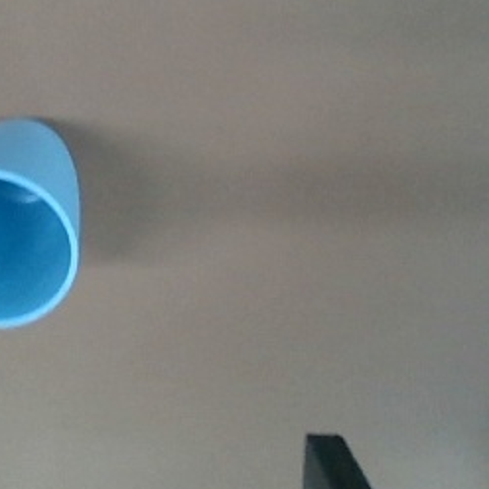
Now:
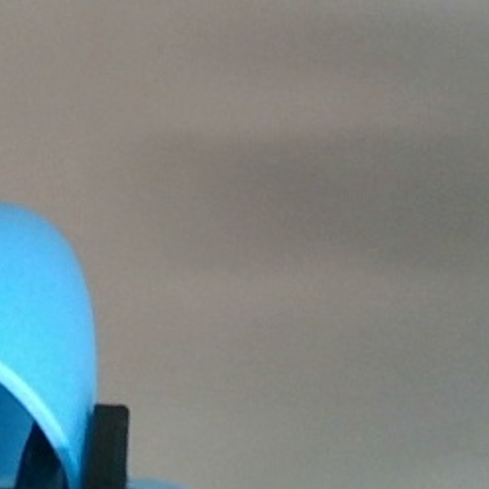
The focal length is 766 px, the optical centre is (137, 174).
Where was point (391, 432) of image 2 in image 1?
[278, 460]
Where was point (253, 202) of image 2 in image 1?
[111, 232]
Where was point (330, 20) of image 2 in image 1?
[173, 48]
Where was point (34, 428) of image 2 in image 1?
on the gripper
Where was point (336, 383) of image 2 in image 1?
[216, 412]
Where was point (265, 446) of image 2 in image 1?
[149, 474]
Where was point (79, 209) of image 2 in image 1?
out of view
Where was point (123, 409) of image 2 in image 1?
on the gripper
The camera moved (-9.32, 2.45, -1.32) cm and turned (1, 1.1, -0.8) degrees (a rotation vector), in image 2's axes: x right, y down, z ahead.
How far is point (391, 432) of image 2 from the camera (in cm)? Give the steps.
In image 1: (278, 460)
Lens distortion: small
Without the rotation = (278, 460) rotated by (-1, -1.1, 0.8) degrees = (260, 476)
Disparity in x = 260 - 391 = -131 px
Pixels from centre = 260 - 137 = 123 px
Depth = (focal length * move right - pixels from centre * move ahead) / disparity = (766 * (-9.32) - 123 * (-1.32)) / (-131) = (-7139.12 - (-162.36)) / (-131) = -6976.76 / (-131) = 53.3 cm
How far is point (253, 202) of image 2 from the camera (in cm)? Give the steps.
In image 1: (111, 232)
Lens distortion: small
Without the rotation = (111, 232) rotated by (-1, -1.1, 0.8) degrees = (95, 245)
Disparity in x = 95 - 253 = -158 px
Pixels from centre = 95 - 137 = -42 px
Depth = (focal length * move right - pixels from centre * move ahead) / disparity = (766 * (-9.32) - (-42) * (-1.32)) / (-158) = (-7139.12 - 55.44) / (-158) = -7194.56 / (-158) = 45.5 cm
